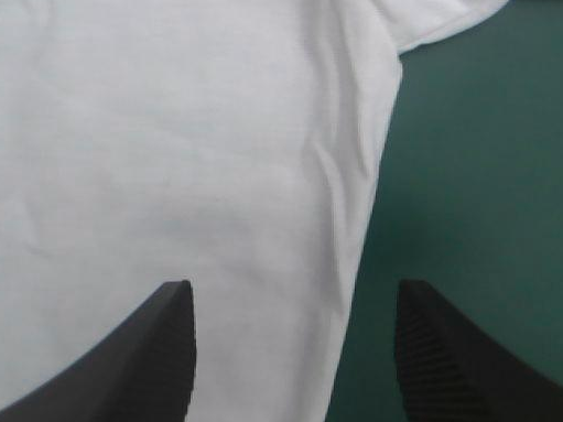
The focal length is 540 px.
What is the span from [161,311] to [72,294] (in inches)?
3.63

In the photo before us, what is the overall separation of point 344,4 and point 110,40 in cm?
7.5

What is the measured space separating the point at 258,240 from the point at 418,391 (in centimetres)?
8.5

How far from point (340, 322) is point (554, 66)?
105 mm

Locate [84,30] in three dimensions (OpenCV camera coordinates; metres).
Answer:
(-0.062, -0.057, 0.171)

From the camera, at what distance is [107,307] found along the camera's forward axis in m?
0.18

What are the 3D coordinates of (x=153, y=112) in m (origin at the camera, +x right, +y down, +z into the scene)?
(-0.041, -0.032, 0.175)

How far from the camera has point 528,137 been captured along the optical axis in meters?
0.17

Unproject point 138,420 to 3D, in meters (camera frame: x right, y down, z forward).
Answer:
(-0.022, 0.032, 0.086)

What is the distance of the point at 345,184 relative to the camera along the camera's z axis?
17.6 cm

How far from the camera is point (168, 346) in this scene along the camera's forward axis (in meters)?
0.10

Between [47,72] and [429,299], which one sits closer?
[429,299]

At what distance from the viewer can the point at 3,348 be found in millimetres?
189

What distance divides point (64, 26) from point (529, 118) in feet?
0.49

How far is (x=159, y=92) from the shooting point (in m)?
0.17

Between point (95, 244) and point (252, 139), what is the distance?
6.2cm

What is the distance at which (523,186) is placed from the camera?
0.17 metres

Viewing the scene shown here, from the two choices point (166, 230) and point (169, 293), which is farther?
point (166, 230)

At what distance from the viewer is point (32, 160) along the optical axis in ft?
0.58

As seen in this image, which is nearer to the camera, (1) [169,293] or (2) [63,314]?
(1) [169,293]

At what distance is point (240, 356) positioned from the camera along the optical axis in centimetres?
18.6
